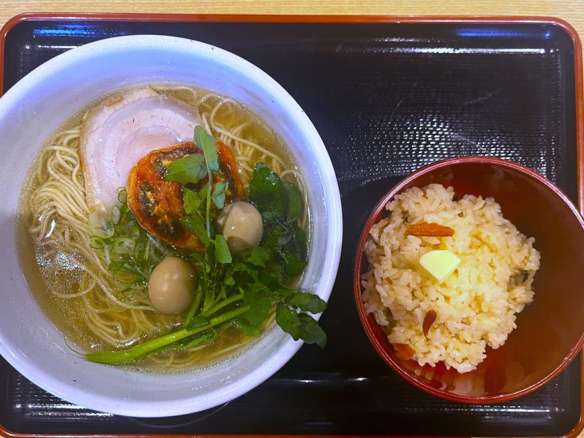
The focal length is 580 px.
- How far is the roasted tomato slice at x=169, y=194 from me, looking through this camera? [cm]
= 34.0
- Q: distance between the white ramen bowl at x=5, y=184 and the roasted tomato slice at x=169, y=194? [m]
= 0.094
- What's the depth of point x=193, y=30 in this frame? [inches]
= 15.0
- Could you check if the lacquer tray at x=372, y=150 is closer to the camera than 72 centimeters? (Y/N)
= Y
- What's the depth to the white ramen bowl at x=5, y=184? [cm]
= 33.8
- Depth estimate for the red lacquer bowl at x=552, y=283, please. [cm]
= 35.3
